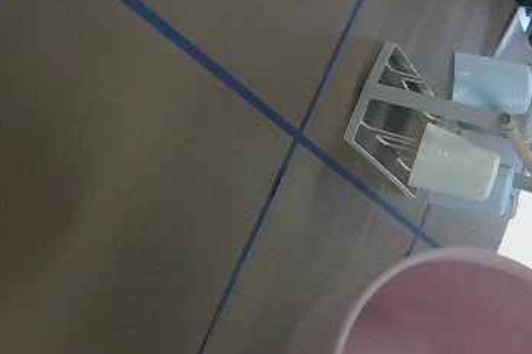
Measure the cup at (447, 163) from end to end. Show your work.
Real size ≈ 8.3 cm
Edge pixels: (417, 153), (493, 180)
Size in pixels = sqrt((493 - 417)^2 + (180 - 153)^2) = 81 px
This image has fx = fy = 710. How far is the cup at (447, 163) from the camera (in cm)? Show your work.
Depth = focal length * real size / size in pixels = 710 * 8.3 / 81 = 72.8 cm
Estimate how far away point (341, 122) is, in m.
0.821
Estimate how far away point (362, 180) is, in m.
0.894
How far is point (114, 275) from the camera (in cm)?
59.9
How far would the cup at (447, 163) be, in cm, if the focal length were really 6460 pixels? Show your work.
Depth = focal length * real size / size in pixels = 6460 * 8.3 / 81 = 662.0 cm
